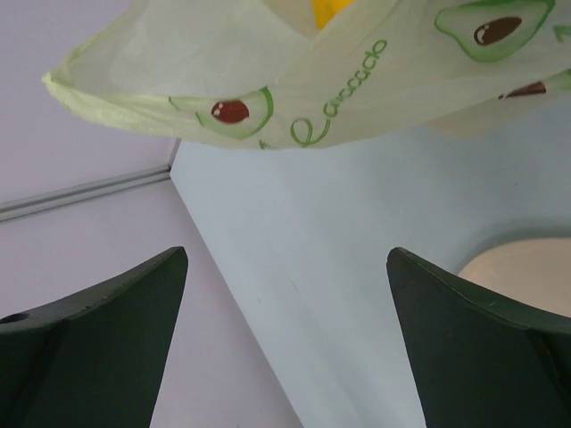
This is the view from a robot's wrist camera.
Camera-wise, the point at [217, 199] or the point at [91, 392], which is closer? The point at [91, 392].
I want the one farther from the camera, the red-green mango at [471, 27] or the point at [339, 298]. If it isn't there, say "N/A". N/A
Any bag in view? Yes or no? Yes.
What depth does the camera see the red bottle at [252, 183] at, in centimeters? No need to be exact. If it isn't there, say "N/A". N/A
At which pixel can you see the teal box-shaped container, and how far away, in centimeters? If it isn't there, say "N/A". N/A
